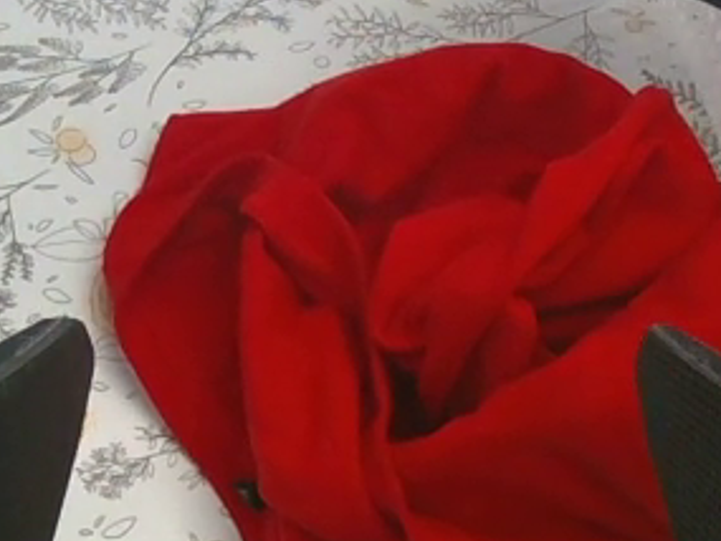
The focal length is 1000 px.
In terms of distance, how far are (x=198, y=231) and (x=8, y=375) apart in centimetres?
22.8

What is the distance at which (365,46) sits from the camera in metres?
0.428

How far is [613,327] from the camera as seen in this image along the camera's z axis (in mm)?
267

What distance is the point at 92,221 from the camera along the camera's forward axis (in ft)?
1.196

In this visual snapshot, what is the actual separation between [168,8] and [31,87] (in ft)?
0.224

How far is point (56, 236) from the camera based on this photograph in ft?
1.178

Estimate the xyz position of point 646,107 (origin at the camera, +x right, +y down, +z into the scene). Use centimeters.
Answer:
(8.5, -4.8, 29.1)

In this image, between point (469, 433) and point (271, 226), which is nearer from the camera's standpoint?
point (469, 433)

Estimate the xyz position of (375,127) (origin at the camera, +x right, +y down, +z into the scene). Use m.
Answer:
(0.005, -0.050, 0.344)

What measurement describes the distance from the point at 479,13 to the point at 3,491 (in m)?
0.373

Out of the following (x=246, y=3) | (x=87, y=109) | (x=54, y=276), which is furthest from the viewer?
(x=246, y=3)

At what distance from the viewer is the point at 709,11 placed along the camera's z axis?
42.8 cm

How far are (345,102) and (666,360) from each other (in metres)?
0.227

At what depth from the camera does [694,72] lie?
18.01 inches

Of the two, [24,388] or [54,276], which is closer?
[24,388]

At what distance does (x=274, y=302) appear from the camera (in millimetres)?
315

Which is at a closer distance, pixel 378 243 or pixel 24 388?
pixel 24 388

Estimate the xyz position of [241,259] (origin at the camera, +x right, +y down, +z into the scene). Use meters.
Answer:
(-0.039, -0.004, 0.324)

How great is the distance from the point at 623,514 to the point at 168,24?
267 millimetres

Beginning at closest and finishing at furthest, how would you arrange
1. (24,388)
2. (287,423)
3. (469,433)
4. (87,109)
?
(24,388)
(469,433)
(287,423)
(87,109)

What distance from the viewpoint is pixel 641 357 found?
5.86 inches

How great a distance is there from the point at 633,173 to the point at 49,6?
25.3cm

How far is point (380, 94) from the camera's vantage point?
13.65 inches
